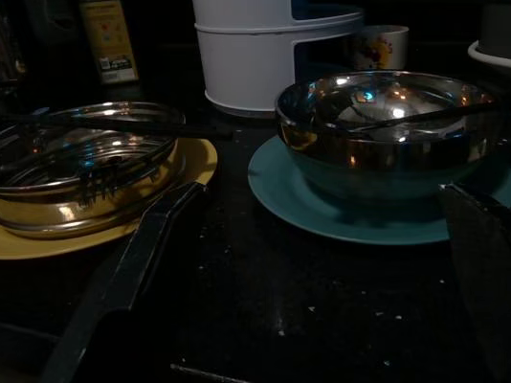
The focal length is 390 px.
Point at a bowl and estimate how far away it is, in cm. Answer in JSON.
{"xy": [461, 139], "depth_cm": 24.0}
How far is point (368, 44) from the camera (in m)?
0.572
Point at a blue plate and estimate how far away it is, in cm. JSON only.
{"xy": [406, 222], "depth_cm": 27.5}
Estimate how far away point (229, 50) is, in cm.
47.7
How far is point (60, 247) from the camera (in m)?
0.259
